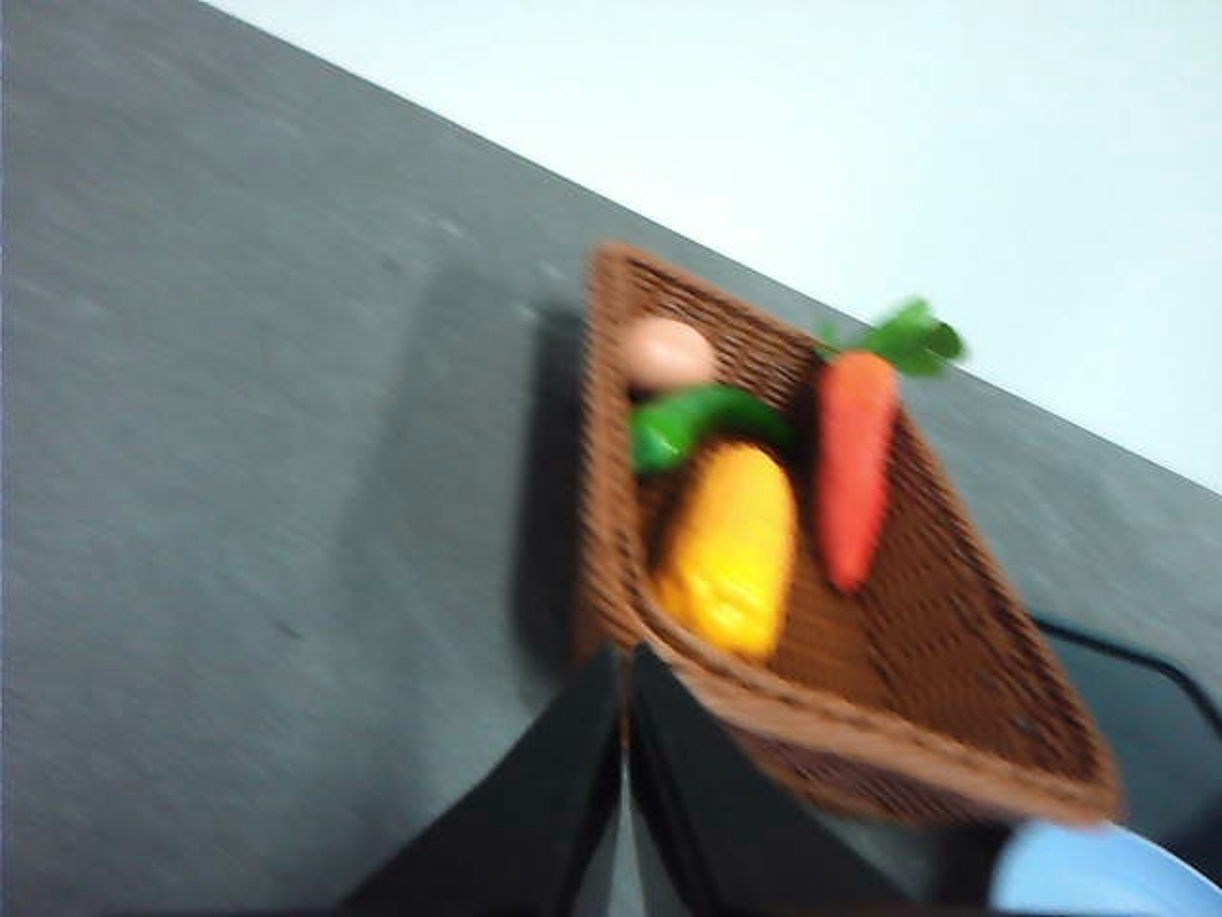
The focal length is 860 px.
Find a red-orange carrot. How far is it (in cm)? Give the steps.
Pixel: (854, 467)
Opposite edges: (815, 467), (886, 472)
Span in the image = sqrt((886 - 815)^2 + (472 - 467)^2) = 71 px
Actual span ≈ 3.4 cm
Depth = focal length * actual span / span in the image = 860 * 3.4 / 71 = 41.2 cm
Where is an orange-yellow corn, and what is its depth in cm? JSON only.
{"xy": [732, 545], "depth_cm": 29.4}
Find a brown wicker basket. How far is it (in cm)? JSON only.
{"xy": [953, 669], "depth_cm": 34.7}
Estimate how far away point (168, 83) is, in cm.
47.7
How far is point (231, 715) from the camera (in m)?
0.224
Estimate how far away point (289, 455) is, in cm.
30.5
